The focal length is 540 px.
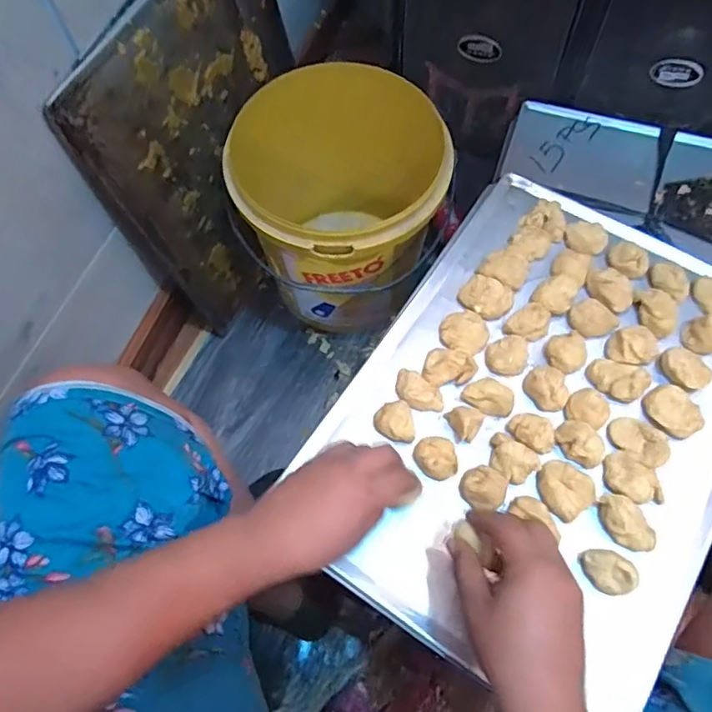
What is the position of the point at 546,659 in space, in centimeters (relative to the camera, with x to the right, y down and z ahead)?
(11.6, 18.6, 33.3)

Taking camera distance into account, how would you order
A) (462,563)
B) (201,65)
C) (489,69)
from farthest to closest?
(489,69) > (201,65) > (462,563)

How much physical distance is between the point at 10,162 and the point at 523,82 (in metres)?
0.735

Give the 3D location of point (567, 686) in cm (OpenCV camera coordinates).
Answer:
(12.7, 19.9, 32.7)

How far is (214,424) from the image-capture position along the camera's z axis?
85.3 centimetres

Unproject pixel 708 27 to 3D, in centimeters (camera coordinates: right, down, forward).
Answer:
(47.1, -44.0, 72.8)

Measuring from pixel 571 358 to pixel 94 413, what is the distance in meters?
0.417

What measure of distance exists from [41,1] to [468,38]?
1.974ft

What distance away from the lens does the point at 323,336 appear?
0.907m

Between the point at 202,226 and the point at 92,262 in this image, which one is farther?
the point at 202,226

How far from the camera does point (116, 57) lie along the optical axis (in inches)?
22.03

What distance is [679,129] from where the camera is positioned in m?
0.839

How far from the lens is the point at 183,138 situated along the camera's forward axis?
27.03 inches

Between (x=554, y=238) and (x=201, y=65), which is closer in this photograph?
(x=554, y=238)

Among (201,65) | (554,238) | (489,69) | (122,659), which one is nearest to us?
(122,659)

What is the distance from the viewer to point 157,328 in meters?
0.842

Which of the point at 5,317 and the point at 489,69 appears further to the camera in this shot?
the point at 489,69

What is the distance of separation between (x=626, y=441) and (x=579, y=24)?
0.618m

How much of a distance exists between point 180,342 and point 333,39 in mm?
776

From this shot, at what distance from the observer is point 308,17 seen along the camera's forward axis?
102.9cm

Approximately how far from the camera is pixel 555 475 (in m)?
0.468

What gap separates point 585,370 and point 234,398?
54.6cm

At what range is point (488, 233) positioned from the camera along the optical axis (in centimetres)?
57.9
